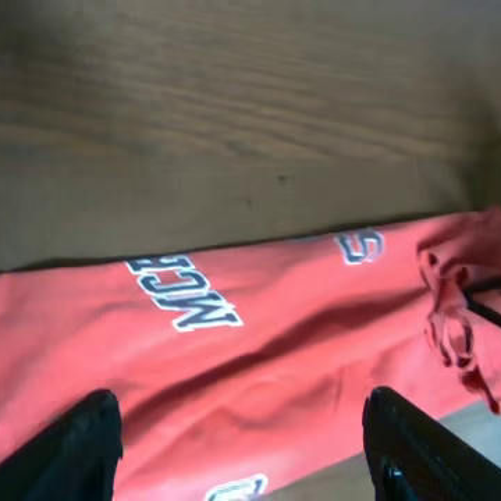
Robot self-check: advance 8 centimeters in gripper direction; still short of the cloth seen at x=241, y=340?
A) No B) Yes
B
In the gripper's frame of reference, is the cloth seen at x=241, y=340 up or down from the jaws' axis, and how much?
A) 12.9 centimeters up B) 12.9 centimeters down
B
